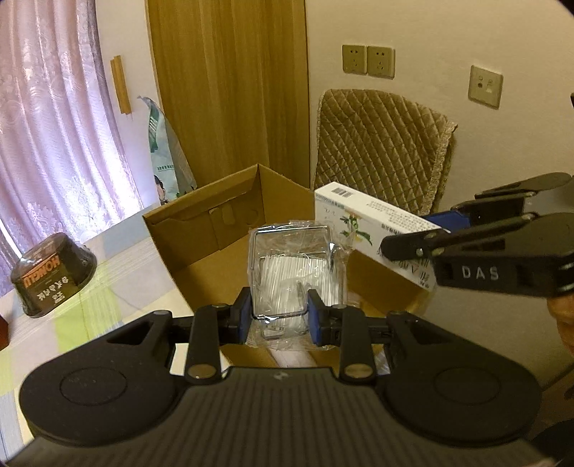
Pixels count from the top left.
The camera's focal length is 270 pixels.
* **the dark upside-down bowl at <53, 276> z distance from camera:** 35.5cm
* **the dark upside-down bowl at <53, 276> to the white carton at <362, 219> straight line:** 51.4cm
* **point <314, 155> camera range:** 94.9cm
* **range to the open cardboard box at <201, 219>:** 41.4cm
* **the checked tablecloth at <118, 279> to the open cardboard box at <201, 219> dist:** 20.2cm
* **the white carton at <362, 219> z-depth:** 20.1cm
